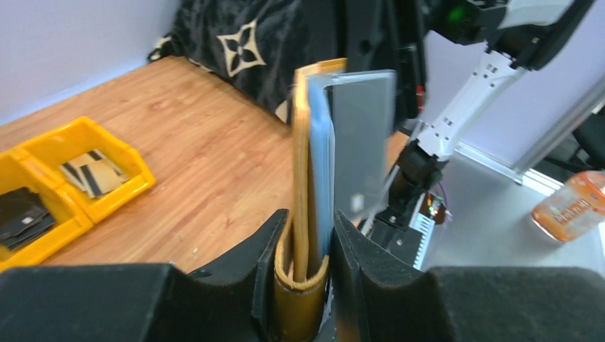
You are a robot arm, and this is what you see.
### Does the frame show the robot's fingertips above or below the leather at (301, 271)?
above

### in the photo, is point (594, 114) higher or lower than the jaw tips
higher

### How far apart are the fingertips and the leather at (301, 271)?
3.9 centimetres

